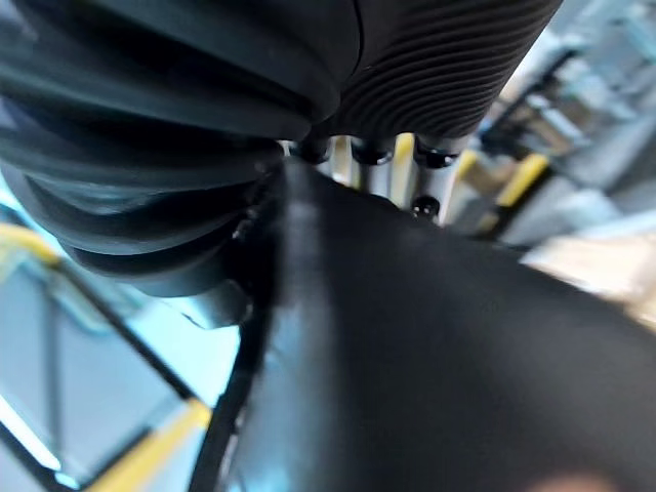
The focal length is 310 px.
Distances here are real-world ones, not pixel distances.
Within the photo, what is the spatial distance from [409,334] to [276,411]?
0.112 ft

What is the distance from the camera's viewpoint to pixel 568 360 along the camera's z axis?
0.225 feet

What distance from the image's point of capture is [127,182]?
0.048 meters

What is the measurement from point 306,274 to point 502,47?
0.064 meters

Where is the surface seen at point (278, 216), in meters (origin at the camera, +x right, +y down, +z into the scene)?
(-0.012, -0.012, 0.087)

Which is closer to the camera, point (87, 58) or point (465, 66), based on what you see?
point (87, 58)

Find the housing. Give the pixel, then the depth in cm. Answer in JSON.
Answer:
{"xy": [431, 349], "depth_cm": 6.6}

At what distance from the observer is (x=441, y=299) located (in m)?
0.075

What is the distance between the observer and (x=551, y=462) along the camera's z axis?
0.171 ft

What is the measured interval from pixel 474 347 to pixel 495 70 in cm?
6.2

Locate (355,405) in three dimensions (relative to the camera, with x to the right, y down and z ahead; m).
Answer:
(0.007, 0.029, 0.061)

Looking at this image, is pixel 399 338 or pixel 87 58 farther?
pixel 399 338

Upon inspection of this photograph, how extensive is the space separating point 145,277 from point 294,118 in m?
0.048

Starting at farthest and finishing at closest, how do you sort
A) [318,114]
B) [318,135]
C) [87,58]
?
[318,135], [318,114], [87,58]

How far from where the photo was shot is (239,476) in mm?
72

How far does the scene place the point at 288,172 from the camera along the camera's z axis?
0.097m

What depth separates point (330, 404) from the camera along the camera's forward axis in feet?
0.205

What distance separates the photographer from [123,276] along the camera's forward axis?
68 millimetres
